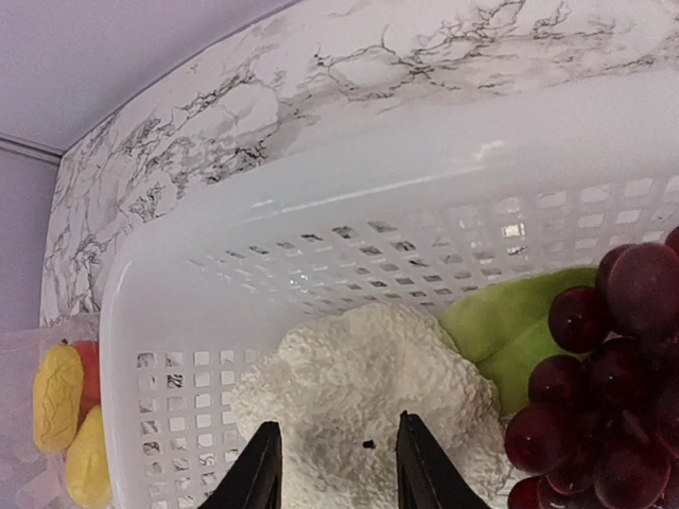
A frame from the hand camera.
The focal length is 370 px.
Looking at this photo, what's the depth of the spot at pixel (471,145)? No need to be exact. Tell me briefly.

Estimated at 7 cm.

Depth to the spot at pixel (429,287), please. No need to be exact. Tell me briefly.

About 12 cm from the camera.

From the camera's point of view, which is nearer: the spot at pixel (441,82) or the spot at pixel (284,148)? Tell me briefly.

Going with the spot at pixel (441,82).

What distance is the spot at pixel (419,383) from the camera at? No need to be exact. Tell me briefly.

Somewhere near 11 cm.

Can you tell me whether the spot at pixel (365,333) or the spot at pixel (540,207) is closer to the camera? Tell me briefly.

The spot at pixel (540,207), I think.

